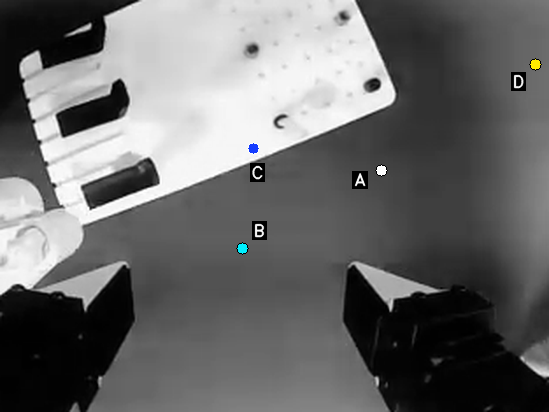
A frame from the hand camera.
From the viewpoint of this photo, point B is 0.30 m away.
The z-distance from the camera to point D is 0.30 m.
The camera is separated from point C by 0.29 m.
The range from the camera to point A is 0.30 m.
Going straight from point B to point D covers 0.35 m.
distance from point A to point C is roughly 0.11 m
